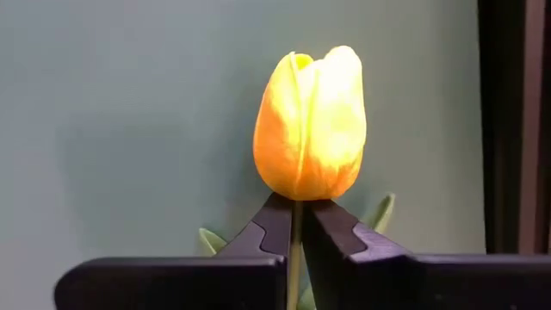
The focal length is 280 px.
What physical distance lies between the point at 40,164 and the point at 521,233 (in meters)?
0.194

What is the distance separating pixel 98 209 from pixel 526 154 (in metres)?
0.168

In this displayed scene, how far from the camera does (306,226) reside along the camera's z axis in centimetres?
8.8

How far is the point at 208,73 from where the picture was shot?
9.8 centimetres

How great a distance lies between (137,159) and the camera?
10.3 centimetres

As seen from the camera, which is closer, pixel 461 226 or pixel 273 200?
pixel 273 200

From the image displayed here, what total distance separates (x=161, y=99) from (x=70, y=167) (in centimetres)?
4.3

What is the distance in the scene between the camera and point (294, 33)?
9.7cm

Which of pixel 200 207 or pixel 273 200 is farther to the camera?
pixel 200 207

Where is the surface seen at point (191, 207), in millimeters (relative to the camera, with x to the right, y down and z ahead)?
(-33, 22, 111)

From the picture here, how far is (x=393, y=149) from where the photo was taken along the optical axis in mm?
113

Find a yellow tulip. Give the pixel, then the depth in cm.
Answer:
[311, 120], 8.3 cm

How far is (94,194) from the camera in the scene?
4.15 inches

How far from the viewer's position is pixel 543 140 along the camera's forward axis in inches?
4.18

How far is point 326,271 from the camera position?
69mm

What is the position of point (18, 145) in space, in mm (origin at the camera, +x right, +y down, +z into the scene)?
(-90, -2, 97)
